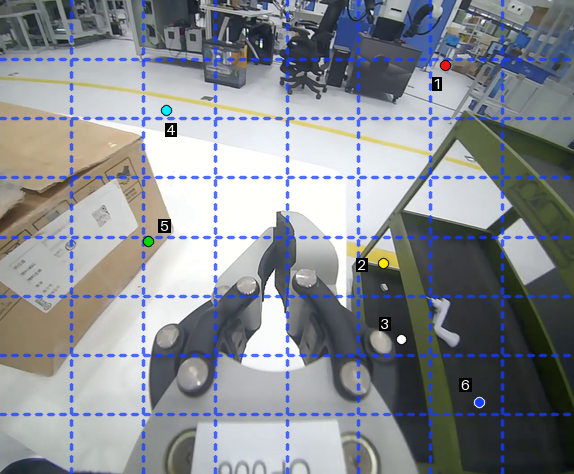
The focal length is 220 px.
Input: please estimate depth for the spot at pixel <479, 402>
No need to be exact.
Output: approximately 0.40 m
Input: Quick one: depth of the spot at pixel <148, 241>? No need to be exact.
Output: approximately 0.31 m
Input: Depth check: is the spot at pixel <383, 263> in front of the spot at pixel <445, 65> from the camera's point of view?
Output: yes
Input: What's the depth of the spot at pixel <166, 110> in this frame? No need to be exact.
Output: approximately 1.96 m
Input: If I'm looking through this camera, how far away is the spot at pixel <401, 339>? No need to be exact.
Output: approximately 0.76 m
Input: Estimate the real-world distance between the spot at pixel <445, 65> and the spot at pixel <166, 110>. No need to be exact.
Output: approximately 7.03 m
